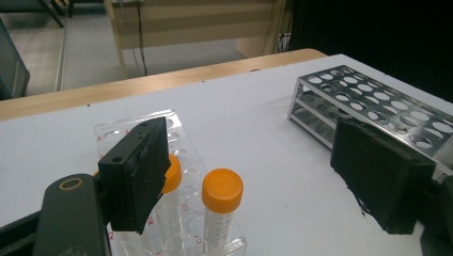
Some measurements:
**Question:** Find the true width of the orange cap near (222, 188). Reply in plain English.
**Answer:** The orange cap near (222, 188) has a width of 1.9 cm.

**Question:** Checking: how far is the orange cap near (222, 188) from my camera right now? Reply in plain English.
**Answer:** The distance from the camera to the orange cap near (222, 188) is 11.5 cm.

